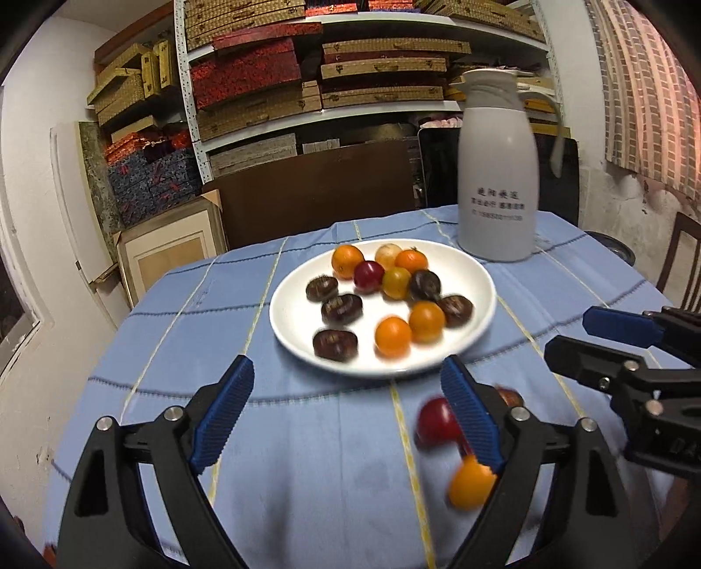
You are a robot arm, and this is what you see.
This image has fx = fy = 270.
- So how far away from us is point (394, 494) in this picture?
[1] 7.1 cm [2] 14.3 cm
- 2
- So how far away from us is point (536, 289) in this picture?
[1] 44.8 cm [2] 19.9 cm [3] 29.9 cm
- 3
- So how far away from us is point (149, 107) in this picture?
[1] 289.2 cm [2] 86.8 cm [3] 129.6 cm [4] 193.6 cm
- 2
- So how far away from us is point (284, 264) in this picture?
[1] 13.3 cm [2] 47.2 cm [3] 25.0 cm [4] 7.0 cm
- 2
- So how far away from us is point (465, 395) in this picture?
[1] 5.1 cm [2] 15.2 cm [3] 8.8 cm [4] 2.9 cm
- 3
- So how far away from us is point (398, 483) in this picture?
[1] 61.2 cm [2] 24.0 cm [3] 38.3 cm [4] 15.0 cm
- 4
